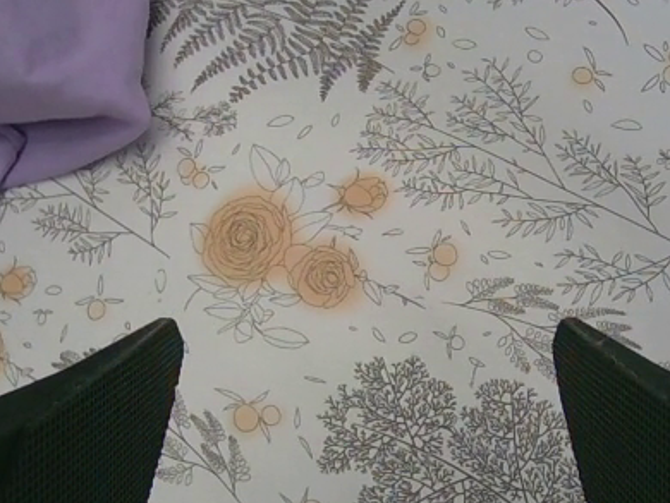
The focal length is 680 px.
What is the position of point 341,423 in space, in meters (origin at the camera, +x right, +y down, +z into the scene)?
(0.003, 0.069, 0.271)

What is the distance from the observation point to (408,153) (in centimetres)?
29.4

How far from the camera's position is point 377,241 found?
287 millimetres

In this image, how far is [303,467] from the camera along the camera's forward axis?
0.271 m

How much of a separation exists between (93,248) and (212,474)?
120 mm

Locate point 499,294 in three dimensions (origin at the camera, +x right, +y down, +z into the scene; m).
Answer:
(0.066, 0.017, 0.268)

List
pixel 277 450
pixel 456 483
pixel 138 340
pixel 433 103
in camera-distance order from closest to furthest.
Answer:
1. pixel 138 340
2. pixel 456 483
3. pixel 277 450
4. pixel 433 103

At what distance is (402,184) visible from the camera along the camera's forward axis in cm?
29.1

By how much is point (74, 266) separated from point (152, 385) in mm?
209

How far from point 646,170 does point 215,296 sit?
189 mm

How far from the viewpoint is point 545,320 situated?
10.27 inches

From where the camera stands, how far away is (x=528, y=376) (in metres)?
0.257

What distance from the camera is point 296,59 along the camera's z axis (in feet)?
1.052

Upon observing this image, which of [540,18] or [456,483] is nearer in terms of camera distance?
[456,483]

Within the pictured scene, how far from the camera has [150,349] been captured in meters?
0.132

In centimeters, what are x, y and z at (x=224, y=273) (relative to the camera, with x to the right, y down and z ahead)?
(-4.9, 1.0, 30.1)

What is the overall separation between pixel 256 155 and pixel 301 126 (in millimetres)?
24

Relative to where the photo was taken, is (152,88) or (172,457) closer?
(172,457)

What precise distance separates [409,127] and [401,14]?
0.058 meters

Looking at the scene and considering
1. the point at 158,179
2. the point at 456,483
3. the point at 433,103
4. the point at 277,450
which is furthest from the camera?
the point at 158,179

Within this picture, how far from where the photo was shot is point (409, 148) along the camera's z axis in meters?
0.294

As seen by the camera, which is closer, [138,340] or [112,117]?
[138,340]

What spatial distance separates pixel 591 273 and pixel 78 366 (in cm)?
20.5
